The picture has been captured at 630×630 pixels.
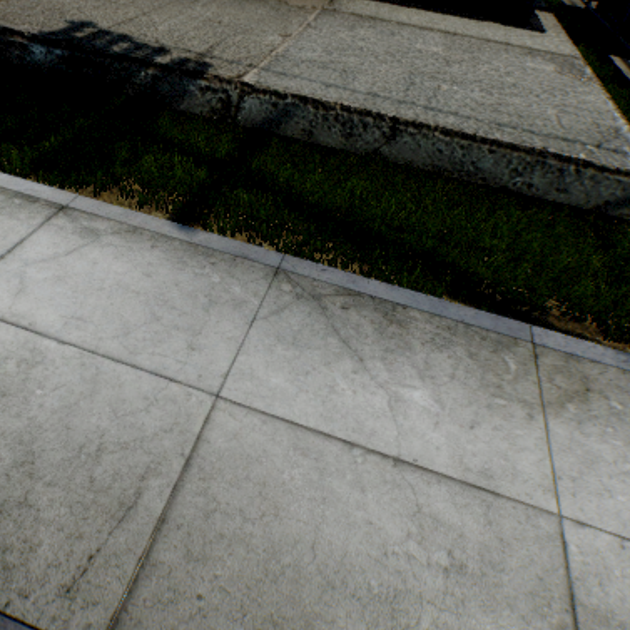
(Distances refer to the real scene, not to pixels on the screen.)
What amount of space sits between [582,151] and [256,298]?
3.94m

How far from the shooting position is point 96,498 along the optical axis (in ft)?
8.29

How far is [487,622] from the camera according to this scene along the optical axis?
258cm

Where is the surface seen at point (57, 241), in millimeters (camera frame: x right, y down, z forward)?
(-1962, -560, 3809)

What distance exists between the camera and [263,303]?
3779 millimetres

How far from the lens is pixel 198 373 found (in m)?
3.20

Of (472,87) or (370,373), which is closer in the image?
(370,373)

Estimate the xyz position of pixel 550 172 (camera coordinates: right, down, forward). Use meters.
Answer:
(2.35, -1.47, 5.67)

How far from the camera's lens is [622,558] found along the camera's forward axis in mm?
2965

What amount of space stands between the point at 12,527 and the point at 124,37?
588 centimetres

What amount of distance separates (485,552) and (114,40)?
6.33 m

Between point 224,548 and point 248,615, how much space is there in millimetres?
284

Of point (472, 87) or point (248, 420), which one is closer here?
point (248, 420)

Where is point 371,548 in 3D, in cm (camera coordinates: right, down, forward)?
(24, 108, 269)

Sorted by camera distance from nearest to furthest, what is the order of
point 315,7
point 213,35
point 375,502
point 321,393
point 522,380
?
point 375,502, point 321,393, point 522,380, point 213,35, point 315,7

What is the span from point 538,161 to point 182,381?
4366 millimetres

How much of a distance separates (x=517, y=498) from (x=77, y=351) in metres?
2.57

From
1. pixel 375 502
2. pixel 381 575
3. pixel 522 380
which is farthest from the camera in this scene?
pixel 522 380

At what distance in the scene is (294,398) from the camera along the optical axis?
323 cm

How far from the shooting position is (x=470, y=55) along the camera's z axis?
312 inches

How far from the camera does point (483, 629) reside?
255 centimetres

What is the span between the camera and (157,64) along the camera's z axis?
567 centimetres

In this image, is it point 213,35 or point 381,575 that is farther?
point 213,35
